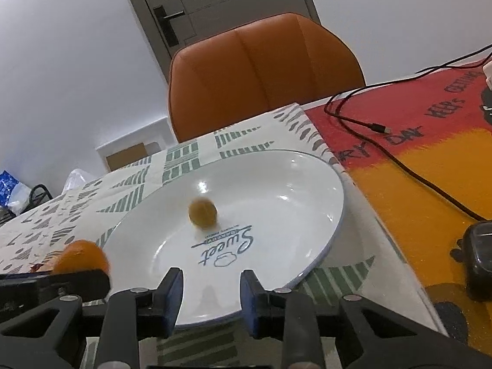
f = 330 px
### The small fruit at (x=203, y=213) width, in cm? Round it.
3

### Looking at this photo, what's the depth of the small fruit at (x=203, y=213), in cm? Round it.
30

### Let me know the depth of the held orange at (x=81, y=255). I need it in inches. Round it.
8

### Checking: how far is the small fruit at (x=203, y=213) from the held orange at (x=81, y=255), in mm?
127

